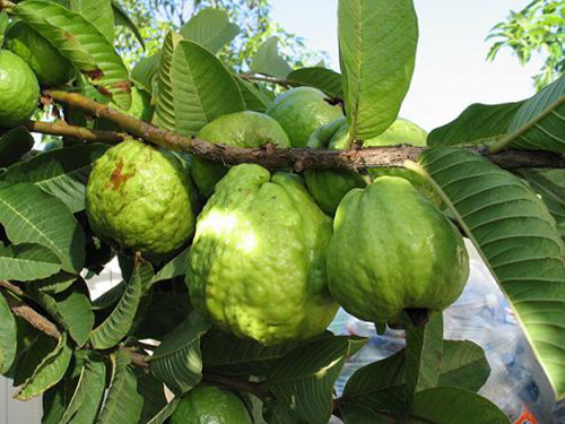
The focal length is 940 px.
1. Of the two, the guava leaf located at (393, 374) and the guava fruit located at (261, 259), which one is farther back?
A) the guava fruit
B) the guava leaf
B) the guava leaf
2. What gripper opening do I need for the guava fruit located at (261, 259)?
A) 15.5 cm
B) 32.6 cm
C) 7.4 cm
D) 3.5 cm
C) 7.4 cm
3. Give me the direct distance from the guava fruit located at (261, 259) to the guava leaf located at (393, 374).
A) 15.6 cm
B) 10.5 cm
A) 15.6 cm
